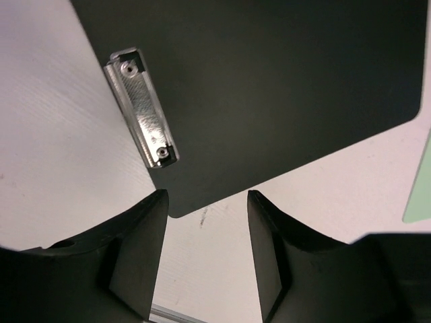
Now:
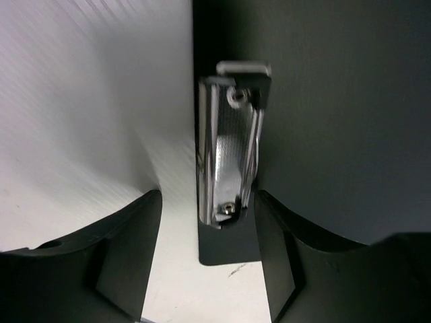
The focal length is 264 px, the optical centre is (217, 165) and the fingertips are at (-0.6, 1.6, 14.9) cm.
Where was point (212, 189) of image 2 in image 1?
[145, 140]
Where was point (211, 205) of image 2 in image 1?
[149, 153]
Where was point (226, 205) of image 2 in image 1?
[160, 150]
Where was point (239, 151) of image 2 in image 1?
[149, 107]
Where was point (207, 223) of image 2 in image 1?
[151, 166]
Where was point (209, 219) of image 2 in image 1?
[152, 163]
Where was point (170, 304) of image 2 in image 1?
[169, 276]
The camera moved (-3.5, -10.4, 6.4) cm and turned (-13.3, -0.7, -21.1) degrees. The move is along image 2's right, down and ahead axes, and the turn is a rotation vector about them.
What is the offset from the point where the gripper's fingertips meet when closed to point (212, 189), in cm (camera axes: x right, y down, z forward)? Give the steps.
Same point in image 1: (145, 140)
Lens distortion: small
Without the rotation = (145, 140) rotated by (13.3, 0.7, 21.1) degrees = (170, 51)
Shift in y = 51 − 189 = -138 px
Pixels from centre = 51 − 165 = -114 px
Depth = (focal length × move down − pixels from centre × move ahead) ÷ shift = (264 × (-10.4) − (-114) × 6.4) ÷ (-138) = (-2745.6 − (-729.6)) ÷ (-138) = -2016 ÷ (-138) = 14.6 cm
Right of the camera = (x − centre x) × depth ÷ focal length = (212 − 217) × 14.6 ÷ 264 = -0.3 cm
Down from the camera = (y − centre y) × depth ÷ focal length = (189 − 165) × 14.6 ÷ 264 = 1.3 cm
Offset = (right, down, depth) − fingertips = (-0.3, 1.3, 14.6) − (-0.6, 1.6, 14.9) = (0.3, -0.3, -0.3) cm
Would closing now pinch that exact spot? yes
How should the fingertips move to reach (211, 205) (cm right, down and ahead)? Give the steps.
Same point in image 1: (149, 153)
Lens distortion: small
Without the rotation = (149, 153) rotated by (13.3, 0.7, 21.1) degrees = (170, 67)
Shift in y = 67 − 205 = -138 px
Pixels from centre = 67 − 165 = -98 px
Depth = (focal length × move down − pixels from centre × move ahead) ÷ shift = (264 × (-10.4) − (-98) × 6.4) ÷ (-138) = (-2745.6 − (-627.2)) ÷ (-138) = -2118.4 ÷ (-138) = 15.4 cm
Right of the camera = (x − centre x) × depth ÷ focal length = (211 − 217) × 15.4 ÷ 264 = -0.4 cm
Down from the camera = (y − centre y) × depth ÷ focal length = (205 − 165) × 15.4 ÷ 264 = 2.3 cm
Offset = (right, down, depth) − fingertips = (-0.4, 2.3, 15.4) − (-0.6, 1.6, 14.9) = (0.2, 0.7, 0.5) cm
Would closing now pinch that exact spot? yes
